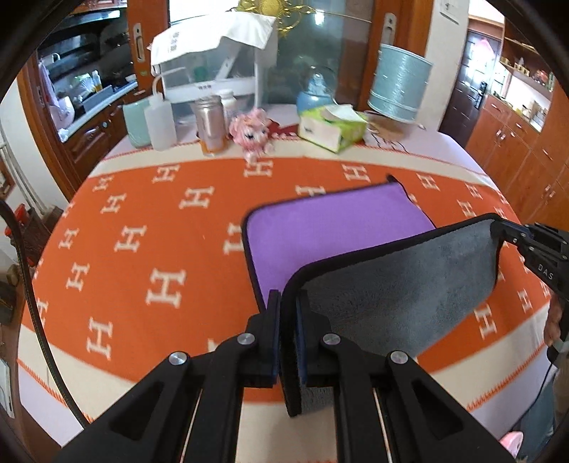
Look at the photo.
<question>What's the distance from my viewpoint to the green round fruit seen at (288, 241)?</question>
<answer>I can't see the green round fruit here.</answer>
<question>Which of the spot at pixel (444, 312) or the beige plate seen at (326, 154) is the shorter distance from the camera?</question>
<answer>The camera can't see the beige plate from here.</answer>
